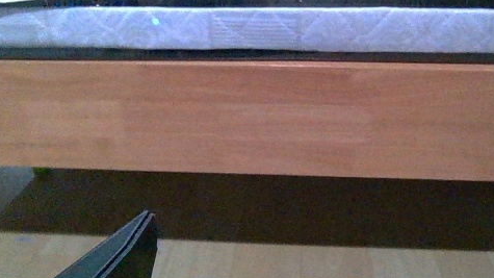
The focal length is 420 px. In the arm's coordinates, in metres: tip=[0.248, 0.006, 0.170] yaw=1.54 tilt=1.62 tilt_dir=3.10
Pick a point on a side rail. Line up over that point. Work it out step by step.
Side rail: at (297, 121)
Spot straight below the gripper: below the image
Offset right in the image ≈ -0.012 m
Offset up in the image ≈ 0.418 m
Image right, in the arm's axes = (cos(yaw), sin(yaw)) = (cos(1.54), sin(1.54)) = (0.031, 1.000)
Image up, in the arm's axes = (-sin(yaw), cos(yaw)) = (-1.000, 0.031)
Move = offset right × image right + offset up × image up = -0.012 × (0.031, 1.000) + 0.418 × (-1.000, 0.031) = (-0.418, 0.001) m
New position = tip + move = (0.248, 0.006) + (-0.418, 0.001) = (-0.170, 0.007) m
Length of the move = √((-0.418)² + 0.001²) = 0.418 m
Lined up before moving (within 0.02 m)? 0.418 ≥ 0.02, so no
